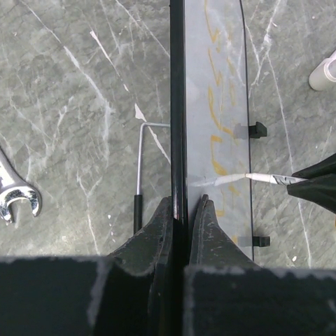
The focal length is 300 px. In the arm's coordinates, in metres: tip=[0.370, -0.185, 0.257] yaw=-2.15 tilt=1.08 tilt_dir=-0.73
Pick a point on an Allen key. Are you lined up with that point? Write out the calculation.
Allen key: pixel (139, 168)
Spot straight below the gripper: (145, 215)
Gap right in the image ≈ -0.010 m
Gap up in the image ≈ 0.059 m
Image right, in the arm's axes = (cos(yaw), sin(yaw)) = (cos(-2.15), sin(-2.15)) = (-0.547, -0.837)
Image up, in the arm's axes = (-sin(yaw), cos(yaw)) = (0.837, -0.547)
Move = gap right · image right + gap up · image up = -0.010 · (-0.547, -0.837) + 0.059 · (0.837, -0.547) = (0.055, -0.024) m
New position = tip + move = (0.370, -0.185) + (0.055, -0.024) = (0.425, -0.209) m
Length of the move = √(0.055² + (-0.024)²) = 0.060 m
Lined up (within 0.02 m)? 0.060 ≥ 0.02, so no
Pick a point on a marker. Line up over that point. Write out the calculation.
Marker: pixel (270, 179)
Spot straight below the gripper: (145, 215)
Gap right in the image ≈ 0.124 m
Gap up in the image ≈ 0.039 m
Image right, in the arm's axes = (cos(yaw), sin(yaw)) = (cos(-2.15), sin(-2.15)) = (-0.547, -0.837)
Image up, in the arm's axes = (-sin(yaw), cos(yaw)) = (0.837, -0.547)
Move = gap right · image right + gap up · image up = 0.124 · (-0.547, -0.837) + 0.039 · (0.837, -0.547) = (-0.035, -0.125) m
New position = tip + move = (0.370, -0.185) + (-0.035, -0.125) = (0.335, -0.310) m
Length of the move = √((-0.035)² + (-0.125)²) = 0.130 m
Lined up already (within 0.02 m)? 0.130 ≥ 0.02, so no
